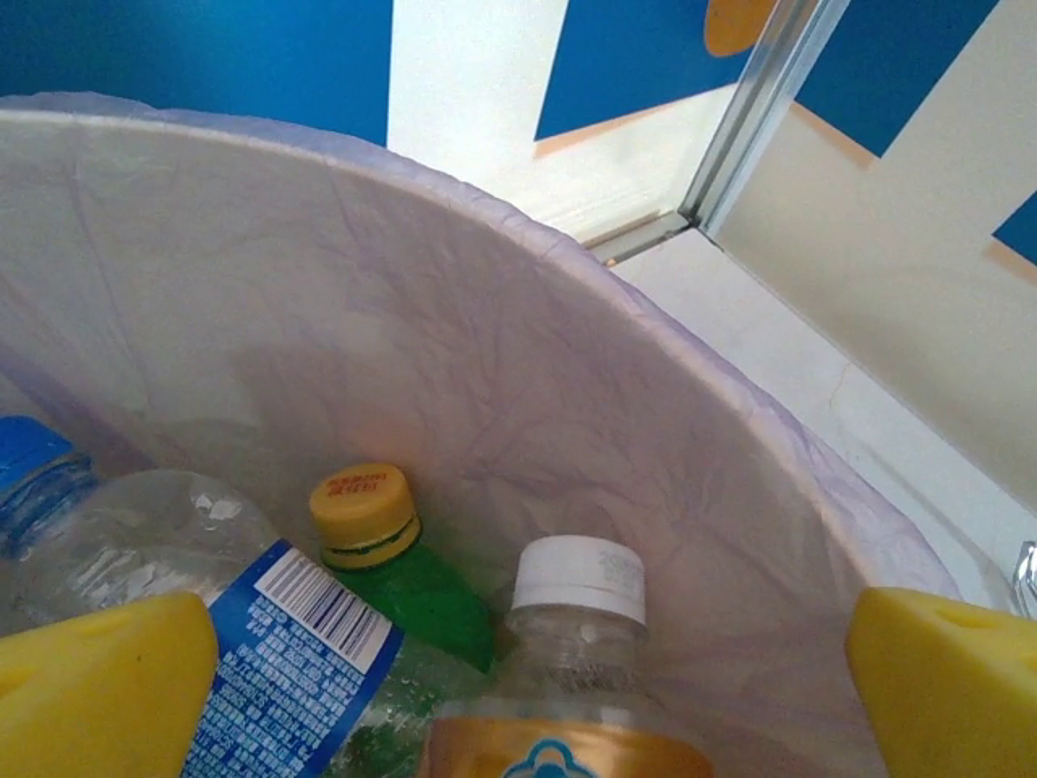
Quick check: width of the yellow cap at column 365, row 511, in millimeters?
29 mm.
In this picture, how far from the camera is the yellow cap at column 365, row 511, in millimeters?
188 mm.
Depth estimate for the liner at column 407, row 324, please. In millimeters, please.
150 mm.
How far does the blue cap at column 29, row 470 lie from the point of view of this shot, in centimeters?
14.9 cm.
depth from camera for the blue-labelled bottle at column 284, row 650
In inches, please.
5.4 in.
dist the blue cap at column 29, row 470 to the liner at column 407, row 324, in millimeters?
96 mm.
